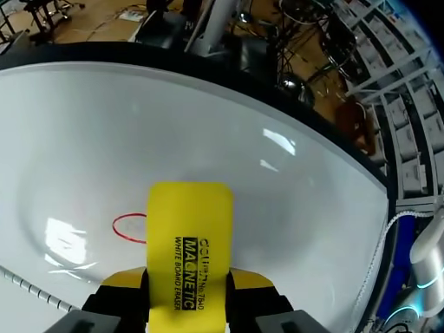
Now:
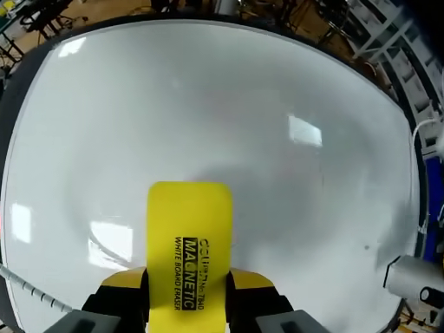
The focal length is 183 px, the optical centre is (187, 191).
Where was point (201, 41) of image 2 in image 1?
[96, 113]
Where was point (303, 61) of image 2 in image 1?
[251, 146]
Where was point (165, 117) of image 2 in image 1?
[37, 237]
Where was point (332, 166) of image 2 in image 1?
hidden
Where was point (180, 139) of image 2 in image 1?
[49, 266]
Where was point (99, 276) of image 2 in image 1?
out of view
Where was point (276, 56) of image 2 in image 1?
[201, 143]
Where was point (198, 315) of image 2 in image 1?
moved
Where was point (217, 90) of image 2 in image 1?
[86, 213]
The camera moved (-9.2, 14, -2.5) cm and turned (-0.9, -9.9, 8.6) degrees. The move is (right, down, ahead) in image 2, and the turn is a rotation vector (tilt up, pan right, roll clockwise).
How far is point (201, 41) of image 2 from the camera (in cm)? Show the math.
Match in image 1: (96, 113)
Lens distortion: too large to triangulate
Estimated depth ≈ 18.8 cm
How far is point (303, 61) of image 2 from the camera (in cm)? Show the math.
Match in image 1: (251, 146)
Lens distortion: too large to triangulate
Estimated depth ≈ 18.3 cm
